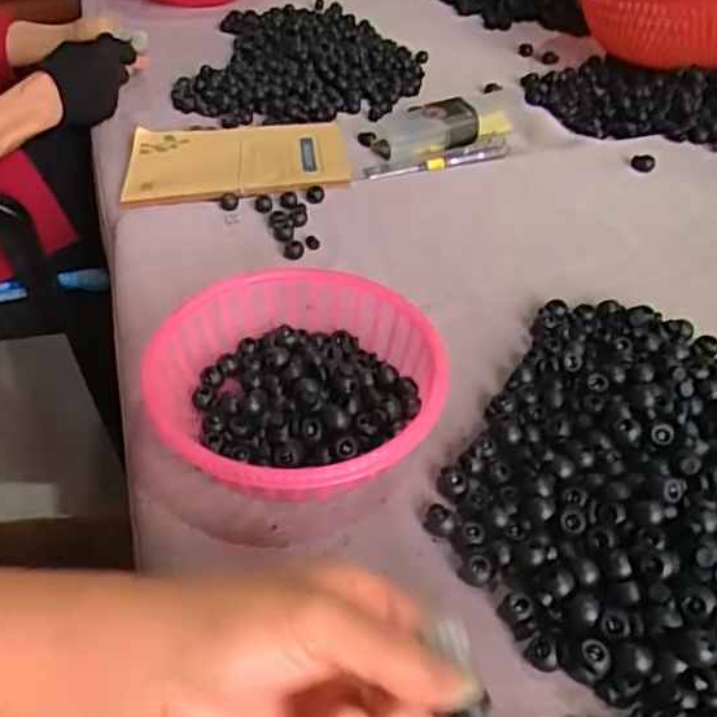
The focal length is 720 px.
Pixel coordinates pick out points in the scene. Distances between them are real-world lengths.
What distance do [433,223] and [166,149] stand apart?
0.291 metres

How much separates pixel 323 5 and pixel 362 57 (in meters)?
0.260

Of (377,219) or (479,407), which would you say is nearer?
(479,407)

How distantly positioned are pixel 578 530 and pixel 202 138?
55.8cm

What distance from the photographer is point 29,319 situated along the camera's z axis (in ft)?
2.937

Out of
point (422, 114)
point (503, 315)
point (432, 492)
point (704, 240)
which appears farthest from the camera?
point (422, 114)

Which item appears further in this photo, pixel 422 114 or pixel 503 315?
pixel 422 114

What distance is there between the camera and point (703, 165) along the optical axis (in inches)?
27.43

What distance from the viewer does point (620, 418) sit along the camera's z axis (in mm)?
419

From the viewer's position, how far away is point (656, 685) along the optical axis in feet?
1.061

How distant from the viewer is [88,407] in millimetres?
1562

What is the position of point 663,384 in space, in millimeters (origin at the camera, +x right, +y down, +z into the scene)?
(178, 16, 442)

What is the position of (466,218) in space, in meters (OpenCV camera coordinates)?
(0.091, -0.120, 0.631)

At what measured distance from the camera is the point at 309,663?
9.45 inches

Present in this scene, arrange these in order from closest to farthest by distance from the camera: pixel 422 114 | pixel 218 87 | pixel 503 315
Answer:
pixel 503 315
pixel 422 114
pixel 218 87

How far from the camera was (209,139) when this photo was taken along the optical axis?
73.8 cm

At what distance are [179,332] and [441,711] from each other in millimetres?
279

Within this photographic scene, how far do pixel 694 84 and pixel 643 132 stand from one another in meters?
0.079

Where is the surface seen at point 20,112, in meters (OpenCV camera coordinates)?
(-0.349, -0.254, 0.722)

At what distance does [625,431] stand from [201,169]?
44.4 centimetres

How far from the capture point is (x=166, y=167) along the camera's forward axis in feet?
2.247

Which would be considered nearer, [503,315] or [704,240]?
[503,315]

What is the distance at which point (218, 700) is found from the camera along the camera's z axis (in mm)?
242
